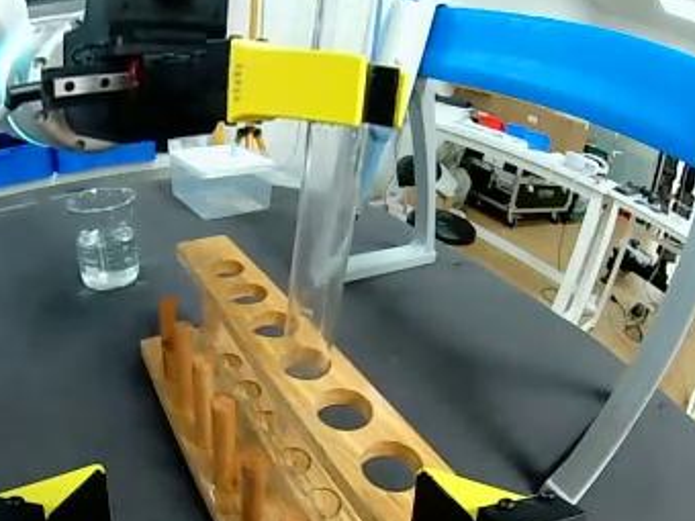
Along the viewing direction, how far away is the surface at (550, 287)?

2.363 m

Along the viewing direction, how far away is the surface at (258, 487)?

0.144 m

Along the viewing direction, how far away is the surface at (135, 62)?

0.145 m

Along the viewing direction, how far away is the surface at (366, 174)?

0.336 m

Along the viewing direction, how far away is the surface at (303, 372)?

0.170 m

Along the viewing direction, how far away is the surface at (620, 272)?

2.866 m

